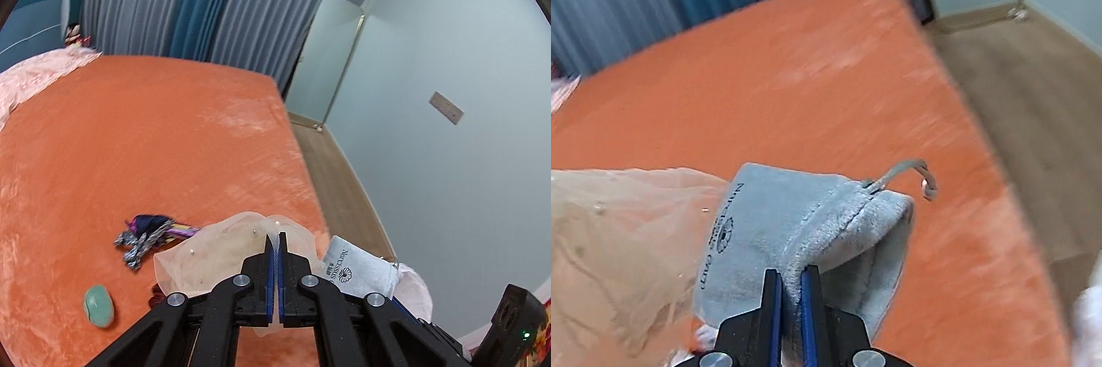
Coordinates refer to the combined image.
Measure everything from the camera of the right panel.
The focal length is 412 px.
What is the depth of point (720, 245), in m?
0.15
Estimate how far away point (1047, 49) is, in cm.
144.8
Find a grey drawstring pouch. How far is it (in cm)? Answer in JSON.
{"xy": [791, 220], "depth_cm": 14.6}
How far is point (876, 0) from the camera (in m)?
1.04
